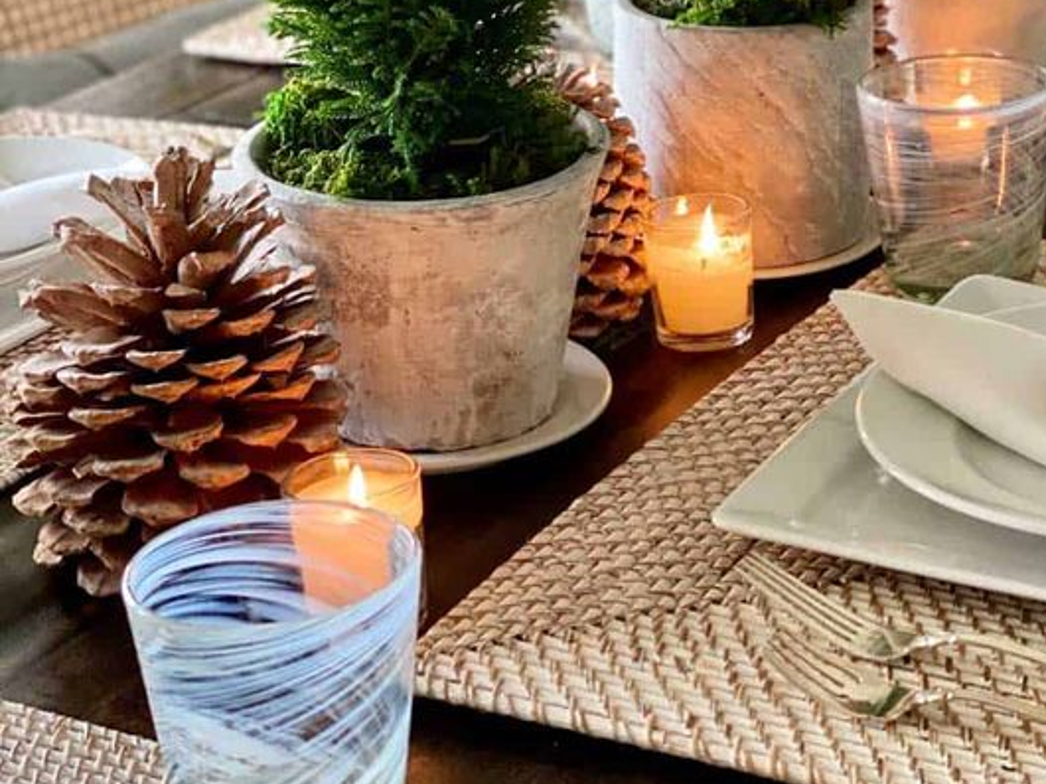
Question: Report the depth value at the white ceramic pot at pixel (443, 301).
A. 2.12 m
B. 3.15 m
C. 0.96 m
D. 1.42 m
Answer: D

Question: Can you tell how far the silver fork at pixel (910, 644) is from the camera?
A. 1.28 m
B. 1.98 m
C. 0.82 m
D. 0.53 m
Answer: A

